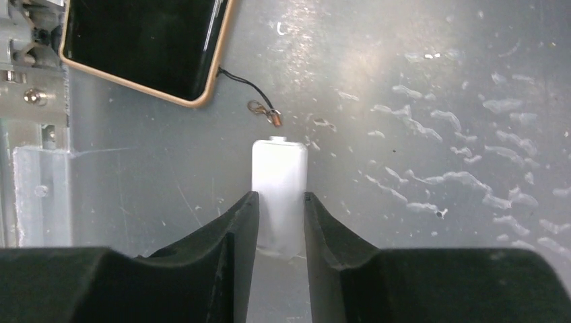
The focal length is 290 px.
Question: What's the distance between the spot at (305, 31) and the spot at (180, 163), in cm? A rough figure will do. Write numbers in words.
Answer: nine centimetres

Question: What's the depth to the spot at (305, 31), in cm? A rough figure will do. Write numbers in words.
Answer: fourteen centimetres

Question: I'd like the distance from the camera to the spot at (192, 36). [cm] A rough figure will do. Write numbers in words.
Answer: fourteen centimetres

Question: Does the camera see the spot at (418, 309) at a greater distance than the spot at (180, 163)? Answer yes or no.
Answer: no

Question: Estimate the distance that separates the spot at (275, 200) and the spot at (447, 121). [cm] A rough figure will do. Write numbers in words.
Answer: nine centimetres

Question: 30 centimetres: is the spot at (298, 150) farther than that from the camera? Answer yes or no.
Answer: no

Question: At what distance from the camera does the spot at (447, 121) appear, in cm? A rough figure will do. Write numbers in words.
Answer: fourteen centimetres

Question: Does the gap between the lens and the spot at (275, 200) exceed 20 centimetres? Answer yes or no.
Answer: no

